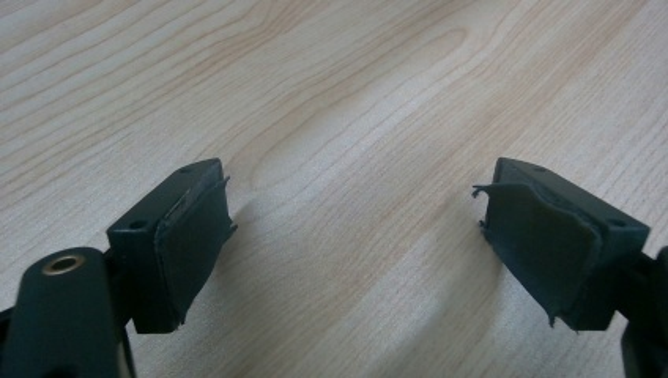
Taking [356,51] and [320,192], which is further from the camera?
[356,51]

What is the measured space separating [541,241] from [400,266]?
4.5cm

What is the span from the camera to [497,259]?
0.112 metres

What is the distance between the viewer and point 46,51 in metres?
0.142

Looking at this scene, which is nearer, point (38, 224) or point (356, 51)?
point (38, 224)

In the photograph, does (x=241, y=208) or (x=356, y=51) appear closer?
(x=241, y=208)

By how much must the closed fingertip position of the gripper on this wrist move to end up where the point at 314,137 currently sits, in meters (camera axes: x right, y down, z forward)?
(-0.012, -0.014, 0.020)

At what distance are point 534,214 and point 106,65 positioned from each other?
0.163m

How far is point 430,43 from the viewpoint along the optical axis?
14.6 cm

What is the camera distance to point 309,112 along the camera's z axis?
0.431 ft

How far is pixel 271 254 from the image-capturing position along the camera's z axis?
11.2 centimetres

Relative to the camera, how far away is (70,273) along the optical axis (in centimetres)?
6.0

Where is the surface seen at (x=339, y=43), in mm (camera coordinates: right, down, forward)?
(2, -62, 146)

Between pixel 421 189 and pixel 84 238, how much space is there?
11.6 centimetres

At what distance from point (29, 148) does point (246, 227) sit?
8.8 centimetres

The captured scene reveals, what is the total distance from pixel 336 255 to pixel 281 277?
0.75 inches

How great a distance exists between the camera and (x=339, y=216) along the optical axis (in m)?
0.117

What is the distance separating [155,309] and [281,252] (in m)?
0.049

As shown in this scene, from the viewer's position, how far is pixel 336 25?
5.91 inches

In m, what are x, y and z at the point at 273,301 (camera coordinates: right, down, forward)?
(-0.019, 0.035, 0.107)

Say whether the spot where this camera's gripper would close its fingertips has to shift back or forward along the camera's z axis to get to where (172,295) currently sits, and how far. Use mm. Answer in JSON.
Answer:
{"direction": "back", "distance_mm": 41}

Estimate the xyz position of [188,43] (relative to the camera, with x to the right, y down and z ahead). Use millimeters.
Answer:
(-62, -62, 145)

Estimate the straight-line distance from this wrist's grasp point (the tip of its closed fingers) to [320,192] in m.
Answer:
0.017

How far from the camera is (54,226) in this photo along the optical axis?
0.376 feet

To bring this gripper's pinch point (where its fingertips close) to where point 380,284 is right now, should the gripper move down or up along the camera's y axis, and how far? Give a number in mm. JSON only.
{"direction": "down", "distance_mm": 35}
